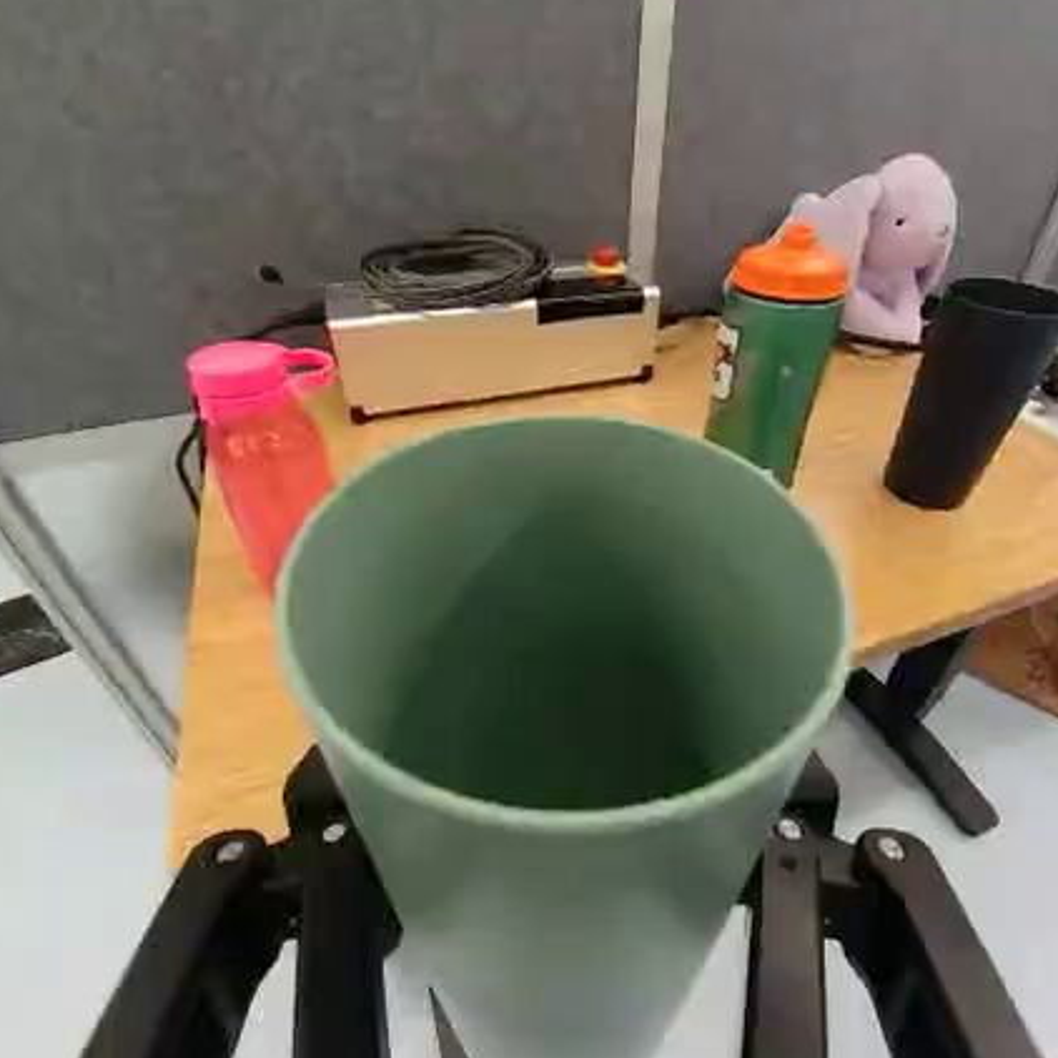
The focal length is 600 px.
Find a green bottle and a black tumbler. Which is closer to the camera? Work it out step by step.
Green bottle: pixel (765, 389), depth ~ 40.2 cm
Black tumbler: pixel (974, 399), depth ~ 45.8 cm
Compare the depths: 40.2 < 45.8
Closer: green bottle
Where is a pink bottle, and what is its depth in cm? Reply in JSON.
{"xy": [264, 477], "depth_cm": 35.6}
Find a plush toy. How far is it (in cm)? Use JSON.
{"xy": [901, 244], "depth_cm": 71.0}
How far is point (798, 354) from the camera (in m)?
0.386
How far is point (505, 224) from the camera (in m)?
0.764
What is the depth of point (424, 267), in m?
0.712
